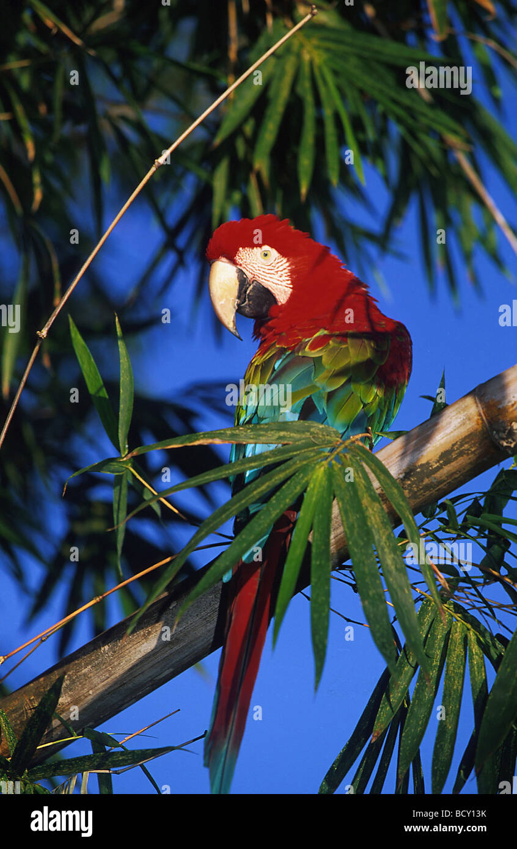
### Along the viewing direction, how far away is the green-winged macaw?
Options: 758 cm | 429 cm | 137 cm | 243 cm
137 cm

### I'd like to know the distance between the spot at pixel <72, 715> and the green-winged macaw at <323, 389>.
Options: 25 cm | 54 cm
54 cm

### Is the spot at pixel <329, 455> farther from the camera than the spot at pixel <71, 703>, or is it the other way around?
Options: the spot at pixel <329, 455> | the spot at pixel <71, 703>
the spot at pixel <71, 703>

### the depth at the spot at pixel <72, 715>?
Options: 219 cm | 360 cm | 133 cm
133 cm

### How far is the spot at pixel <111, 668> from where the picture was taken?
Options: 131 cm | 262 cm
131 cm

